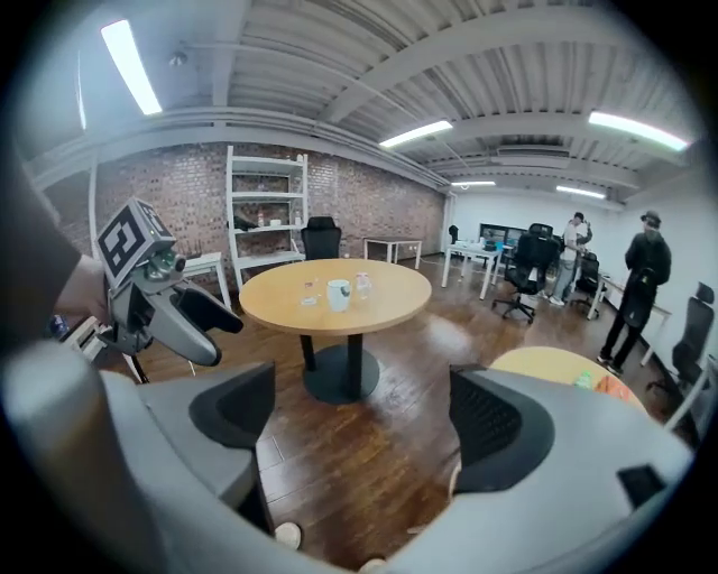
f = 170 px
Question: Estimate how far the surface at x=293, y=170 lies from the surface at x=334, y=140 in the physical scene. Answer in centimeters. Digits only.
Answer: 100.0

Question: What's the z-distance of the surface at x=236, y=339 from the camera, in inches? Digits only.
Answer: 55.7

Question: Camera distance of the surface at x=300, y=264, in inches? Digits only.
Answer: 49.1

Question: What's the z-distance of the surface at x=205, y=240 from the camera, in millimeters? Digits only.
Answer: 1881

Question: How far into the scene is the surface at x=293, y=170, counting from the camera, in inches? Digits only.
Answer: 84.6

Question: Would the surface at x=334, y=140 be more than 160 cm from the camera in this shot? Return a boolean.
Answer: True

